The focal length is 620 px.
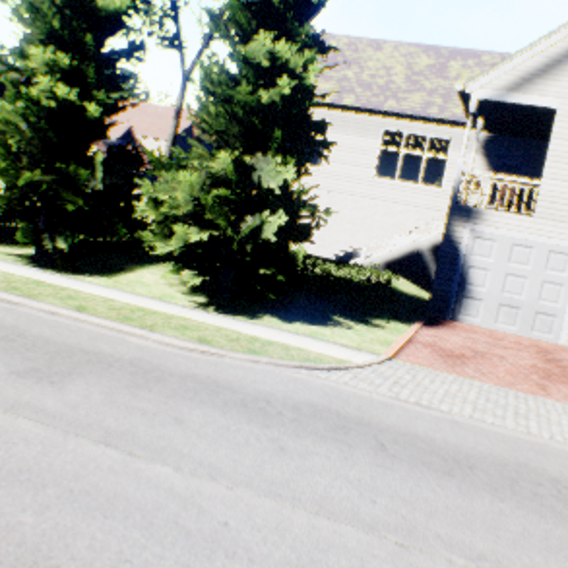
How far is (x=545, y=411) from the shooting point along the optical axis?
1073 centimetres

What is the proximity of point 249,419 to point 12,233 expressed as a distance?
15.9 meters

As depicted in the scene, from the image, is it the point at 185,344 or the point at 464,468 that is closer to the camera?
the point at 464,468

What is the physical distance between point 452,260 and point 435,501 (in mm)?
13108

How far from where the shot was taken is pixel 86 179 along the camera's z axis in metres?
16.3

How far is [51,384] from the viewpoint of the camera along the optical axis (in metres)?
7.87

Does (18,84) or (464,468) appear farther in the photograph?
(18,84)

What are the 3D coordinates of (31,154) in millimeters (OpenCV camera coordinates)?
(-6865, -3607, 17838)

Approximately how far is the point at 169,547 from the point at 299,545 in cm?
101

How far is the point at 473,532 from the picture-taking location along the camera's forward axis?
223 inches

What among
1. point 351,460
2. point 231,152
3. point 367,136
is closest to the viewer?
point 351,460

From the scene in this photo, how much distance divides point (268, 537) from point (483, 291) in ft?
48.1

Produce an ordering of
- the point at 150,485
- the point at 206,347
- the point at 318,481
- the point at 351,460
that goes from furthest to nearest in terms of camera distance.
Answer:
1. the point at 206,347
2. the point at 351,460
3. the point at 318,481
4. the point at 150,485

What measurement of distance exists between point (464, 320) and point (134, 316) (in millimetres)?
10321

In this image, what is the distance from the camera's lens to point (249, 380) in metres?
9.53

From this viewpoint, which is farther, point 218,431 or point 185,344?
point 185,344

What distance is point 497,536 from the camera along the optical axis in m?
5.66

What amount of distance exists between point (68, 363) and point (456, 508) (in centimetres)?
557

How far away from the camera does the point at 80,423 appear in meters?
6.75

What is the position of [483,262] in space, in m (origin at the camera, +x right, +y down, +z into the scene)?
(6.07, -0.65, 18.18)

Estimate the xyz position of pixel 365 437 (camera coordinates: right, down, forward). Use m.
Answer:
(1.06, 1.94, 7.83)

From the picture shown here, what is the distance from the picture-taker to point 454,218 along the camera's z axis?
1841cm

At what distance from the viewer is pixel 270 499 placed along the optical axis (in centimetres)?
570
